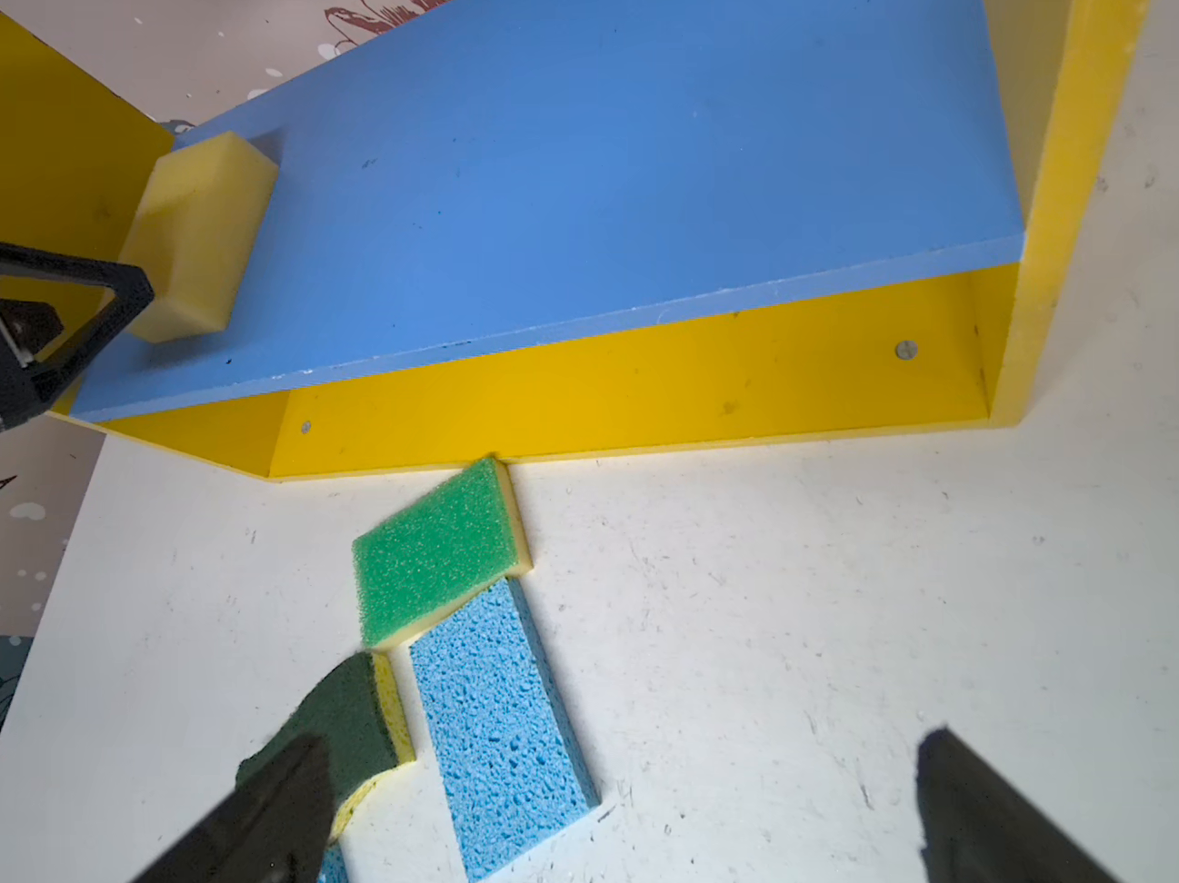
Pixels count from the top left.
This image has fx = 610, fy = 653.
the shelved yellow sponge @ [205, 199] len - 4.4 inches
true length of the green sponge @ [430, 559] - 4.6 inches
lens-to-blue sponge @ [521, 793] distance - 11.9 inches
the shelved yellow sponge @ [205, 199] → the blue sponge @ [521, 793] length - 12.8 inches
